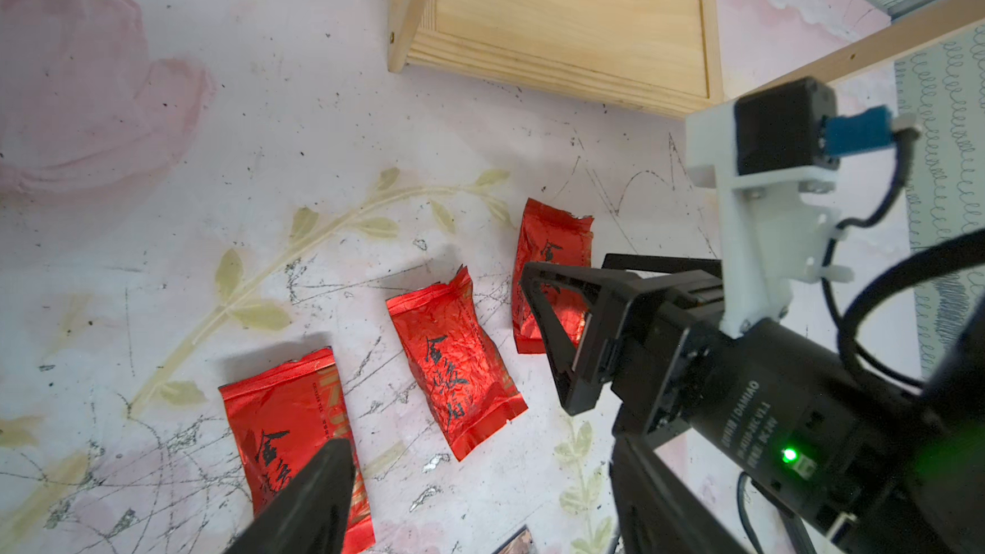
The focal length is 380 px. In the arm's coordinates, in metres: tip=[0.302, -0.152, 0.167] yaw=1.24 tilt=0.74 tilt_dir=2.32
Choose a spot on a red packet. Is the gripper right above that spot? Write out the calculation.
Red packet: pixel (454, 357)
Spot straight below the gripper: (387, 373)
Error right in the picture ≈ 0.033 m
Error up in the picture ≈ 0.010 m
Picture right, in the arm's axes = (cos(yaw), sin(yaw)) = (cos(1.24), sin(1.24)) = (0.325, 0.946)
Picture up, in the arm's axes = (-sin(yaw), cos(yaw)) = (-0.946, 0.325)
Move = error right × picture right + error up × picture up = 0.033 × (0.325, 0.946) + 0.010 × (-0.946, 0.325) = (0.001, 0.034) m
Goal = tip + move = (0.302, -0.152) + (0.001, 0.034) = (0.303, -0.118) m
Length of the move = √(0.001² + 0.034²) = 0.034 m
Lined up (within 0.02 m)? 0.034 ≥ 0.02, so no
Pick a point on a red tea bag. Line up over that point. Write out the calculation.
Red tea bag: pixel (555, 235)
Spot straight below the gripper: (387, 373)
Error right in the picture ≈ 0.107 m
Error up in the picture ≈ 0.083 m
Picture right, in the arm's axes = (cos(yaw), sin(yaw)) = (cos(1.24), sin(1.24)) = (0.325, 0.946)
Picture up, in the arm's axes = (-sin(yaw), cos(yaw)) = (-0.946, 0.325)
Move = error right × picture right + error up × picture up = 0.107 × (0.325, 0.946) + 0.083 × (-0.946, 0.325) = (-0.044, 0.128) m
Goal = tip + move = (0.302, -0.152) + (-0.044, 0.128) = (0.258, -0.024) m
Length of the move = √((-0.044)² + 0.128²) = 0.135 m
Already lined up (within 0.02 m)? 0.135 ≥ 0.02, so no
